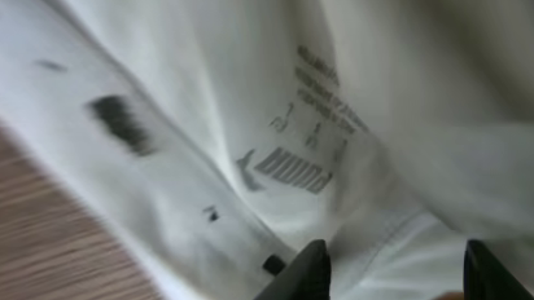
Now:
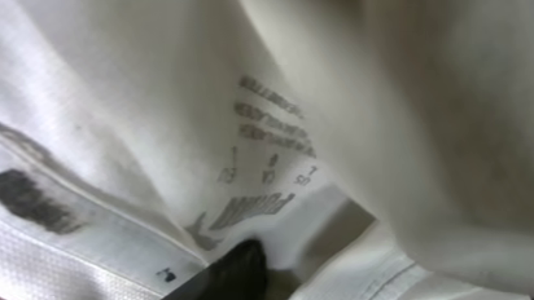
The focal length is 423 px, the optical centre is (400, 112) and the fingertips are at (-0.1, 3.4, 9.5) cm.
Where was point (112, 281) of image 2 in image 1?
[169, 208]
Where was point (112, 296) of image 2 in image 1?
[167, 225]
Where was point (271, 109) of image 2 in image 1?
[318, 77]
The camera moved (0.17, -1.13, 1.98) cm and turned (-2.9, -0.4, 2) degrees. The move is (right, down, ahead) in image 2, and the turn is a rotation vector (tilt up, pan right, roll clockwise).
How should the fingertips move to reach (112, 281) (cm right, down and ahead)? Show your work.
Same point in image 1: (169, 208)
Lens distortion: small
Corrected for the turn = (169, 208) rotated by (2.9, 0.4, -2) degrees = (178, 193)
Shift in y = 193 − 281 = -88 px
Pixels from centre = 193 − 112 = 81 px
Depth = (focal length × move down − pixels from centre × move ahead) ÷ shift = (423 × (-1.13) − 81 × 1.98) ÷ (-88) = (-477.99 − 160.38) ÷ (-88) = -638.37 ÷ (-88) = 7.3 cm
Right of the camera = (x − centre x) × depth ÷ focal length = (112 − 400) × 7.3 ÷ 423 = -5.0 cm
Down from the camera = (y − centre y) × depth ÷ focal length = (281 − 112) × 7.3 ÷ 423 = 2.9 cm
From the fingertips = (right, down, depth) − fingertips = (-5.0, 2.9, 7.3) − (-0.1, 3.4, 9.5) = (-4.9, -0.5, -2.2) cm
Would the fingertips close on that exact spot? maybe
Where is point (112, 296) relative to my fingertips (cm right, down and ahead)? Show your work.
Same point in image 1: (167, 225)
Lens distortion: small
Corrected for the turn = (167, 225) rotated by (2.9, 0.4, -2) degrees = (177, 210)
Shift in y = 210 − 296 = -86 px
Pixels from centre = 210 − 112 = 98 px
Depth = (focal length × move down − pixels from centre × move ahead) ÷ shift = (423 × (-1.13) − 98 × 1.98) ÷ (-86) = (-477.99 − 194.04) ÷ (-86) = -672.03 ÷ (-86) = 7.8 cm
Right of the camera = (x − centre x) × depth ÷ focal length = (112 − 400) × 7.8 ÷ 423 = -5.3 cm
Down from the camera = (y − centre y) × depth ÷ focal length = (296 − 112) × 7.8 ÷ 423 = 3.4 cm
From the fingertips = (right, down, depth) − fingertips = (-5.3, 3.4, 7.8) − (-0.1, 3.4, 9.5) = (-5.2, 0.0, -1.7) cm
Would the fingertips close on that exact spot? no
